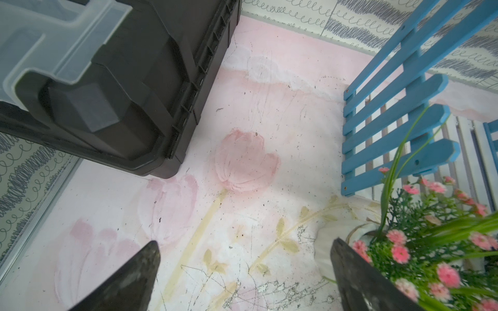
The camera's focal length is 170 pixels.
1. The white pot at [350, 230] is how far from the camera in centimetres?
roughly 21.5 cm
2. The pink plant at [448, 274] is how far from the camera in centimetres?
roughly 9.7 cm
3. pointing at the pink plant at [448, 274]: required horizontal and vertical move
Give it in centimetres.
11.3 cm to the right and 1.3 cm down
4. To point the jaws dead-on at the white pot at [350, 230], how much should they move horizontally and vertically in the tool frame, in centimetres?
12.9 cm to the right and 9.1 cm down
